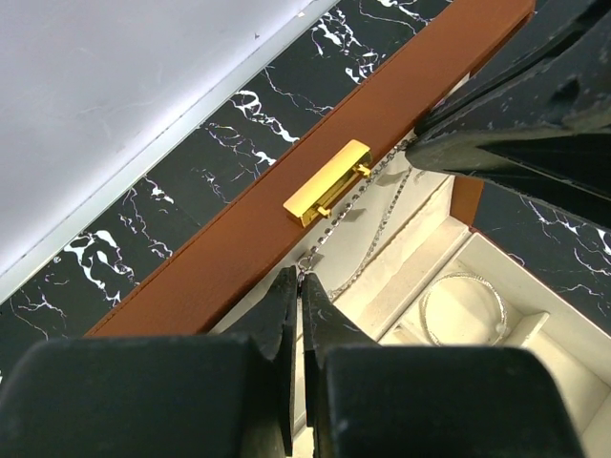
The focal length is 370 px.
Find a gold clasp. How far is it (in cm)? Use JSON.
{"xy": [310, 202], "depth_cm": 11.0}
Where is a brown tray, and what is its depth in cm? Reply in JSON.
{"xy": [187, 295], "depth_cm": 11.0}
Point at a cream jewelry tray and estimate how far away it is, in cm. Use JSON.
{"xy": [427, 245], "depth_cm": 27.9}
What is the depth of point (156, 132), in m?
0.389
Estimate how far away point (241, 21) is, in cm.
39.1
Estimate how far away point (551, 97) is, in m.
0.070
